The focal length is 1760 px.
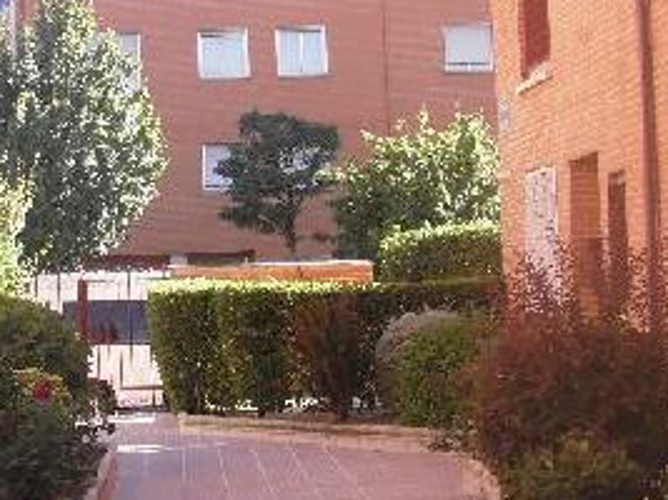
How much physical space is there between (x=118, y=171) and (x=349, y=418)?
22.0 meters

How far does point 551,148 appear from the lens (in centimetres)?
1567

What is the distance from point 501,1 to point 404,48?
29473 mm

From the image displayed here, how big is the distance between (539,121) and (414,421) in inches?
134

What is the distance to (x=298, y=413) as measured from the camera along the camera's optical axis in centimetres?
2045

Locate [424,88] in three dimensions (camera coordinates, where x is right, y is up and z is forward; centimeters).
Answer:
(236, 426, 4676)

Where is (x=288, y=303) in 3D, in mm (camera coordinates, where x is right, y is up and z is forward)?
(-528, -629, 20635)

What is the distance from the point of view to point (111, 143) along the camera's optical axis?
132ft

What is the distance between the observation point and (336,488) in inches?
582

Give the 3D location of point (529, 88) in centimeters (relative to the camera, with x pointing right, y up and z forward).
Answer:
(180, 149, 1646)

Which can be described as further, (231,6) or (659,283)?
(231,6)

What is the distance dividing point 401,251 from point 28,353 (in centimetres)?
1120

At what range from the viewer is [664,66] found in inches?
486

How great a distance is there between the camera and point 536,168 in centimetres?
1636

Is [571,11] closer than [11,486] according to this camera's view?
No

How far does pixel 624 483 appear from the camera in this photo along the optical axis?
745 cm

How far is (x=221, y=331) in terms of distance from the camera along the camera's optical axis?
21.5 metres

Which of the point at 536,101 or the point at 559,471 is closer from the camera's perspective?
the point at 559,471

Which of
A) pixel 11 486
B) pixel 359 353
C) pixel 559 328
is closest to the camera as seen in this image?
pixel 559 328

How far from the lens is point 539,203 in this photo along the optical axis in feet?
53.9

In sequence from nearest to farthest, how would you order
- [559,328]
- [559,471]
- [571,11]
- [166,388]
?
[559,471]
[559,328]
[571,11]
[166,388]

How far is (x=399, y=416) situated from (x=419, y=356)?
3.31 ft

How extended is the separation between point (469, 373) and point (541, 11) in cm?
786
